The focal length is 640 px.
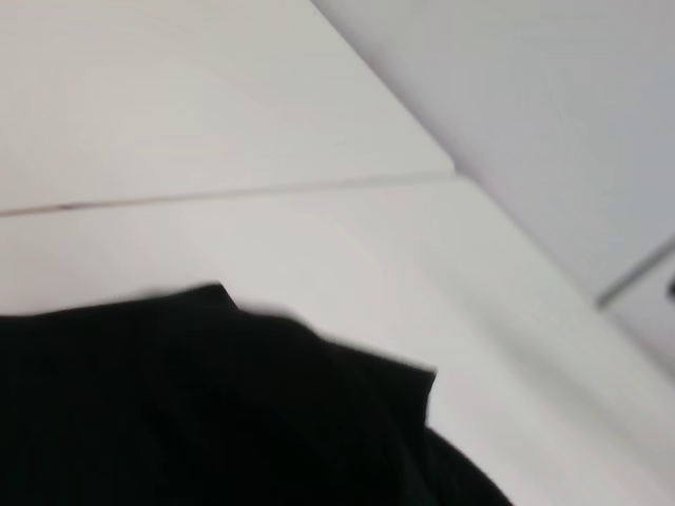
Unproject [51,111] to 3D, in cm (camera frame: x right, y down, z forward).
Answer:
(-15.9, -8.3, 37.0)

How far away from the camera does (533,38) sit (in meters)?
0.601

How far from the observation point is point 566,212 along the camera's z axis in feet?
1.992

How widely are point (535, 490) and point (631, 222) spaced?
0.294 m

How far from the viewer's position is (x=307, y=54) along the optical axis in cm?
64.1

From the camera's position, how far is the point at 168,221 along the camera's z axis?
366 mm

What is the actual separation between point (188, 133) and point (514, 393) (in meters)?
0.285

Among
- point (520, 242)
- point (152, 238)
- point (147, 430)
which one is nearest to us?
point (147, 430)

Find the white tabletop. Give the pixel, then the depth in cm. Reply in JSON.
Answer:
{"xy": [265, 127], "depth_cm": 50.0}

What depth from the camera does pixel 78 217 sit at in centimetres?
33.0

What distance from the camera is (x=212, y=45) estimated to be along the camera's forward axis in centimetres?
53.5

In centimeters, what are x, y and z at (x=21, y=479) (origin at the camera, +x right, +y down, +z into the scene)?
(-10.9, 7.9, 22.8)

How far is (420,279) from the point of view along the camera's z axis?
1.580 feet

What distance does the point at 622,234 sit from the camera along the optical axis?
0.582m

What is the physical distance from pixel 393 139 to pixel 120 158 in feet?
1.042

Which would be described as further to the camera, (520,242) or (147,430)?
(520,242)

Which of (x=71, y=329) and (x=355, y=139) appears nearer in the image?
(x=71, y=329)

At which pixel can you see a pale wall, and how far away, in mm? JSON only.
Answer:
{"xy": [548, 105], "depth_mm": 602}

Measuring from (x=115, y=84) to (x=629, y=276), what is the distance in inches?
18.09

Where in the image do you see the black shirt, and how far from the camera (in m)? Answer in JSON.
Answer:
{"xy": [212, 412], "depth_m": 0.288}
